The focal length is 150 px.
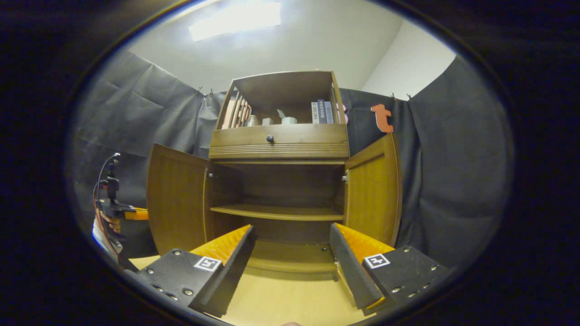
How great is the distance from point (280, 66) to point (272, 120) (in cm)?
164.7

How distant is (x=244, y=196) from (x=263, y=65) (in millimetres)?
2170

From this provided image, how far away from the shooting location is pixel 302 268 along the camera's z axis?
45.1 centimetres

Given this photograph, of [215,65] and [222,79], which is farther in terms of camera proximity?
[222,79]

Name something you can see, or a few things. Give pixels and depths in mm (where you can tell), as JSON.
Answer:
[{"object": "bare inner shelf", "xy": [277, 211]}, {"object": "wooden shoe cabinet", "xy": [278, 142], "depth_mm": 522}]

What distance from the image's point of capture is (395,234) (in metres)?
0.176

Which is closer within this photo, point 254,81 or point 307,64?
point 254,81

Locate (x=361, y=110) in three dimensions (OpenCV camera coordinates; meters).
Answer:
(0.544, -0.493, 0.945)

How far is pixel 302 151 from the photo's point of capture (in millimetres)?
504

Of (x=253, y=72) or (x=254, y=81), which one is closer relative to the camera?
(x=254, y=81)

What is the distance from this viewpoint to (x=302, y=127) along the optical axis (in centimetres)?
53.1

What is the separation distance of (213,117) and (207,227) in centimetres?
91.9

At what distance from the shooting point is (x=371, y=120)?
920 millimetres

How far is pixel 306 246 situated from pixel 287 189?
407 millimetres

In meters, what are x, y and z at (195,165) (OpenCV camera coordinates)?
(-0.349, -0.007, 0.451)

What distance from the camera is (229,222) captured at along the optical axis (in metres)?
0.644

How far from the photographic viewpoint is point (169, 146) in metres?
0.662

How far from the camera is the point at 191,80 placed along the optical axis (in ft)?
4.833
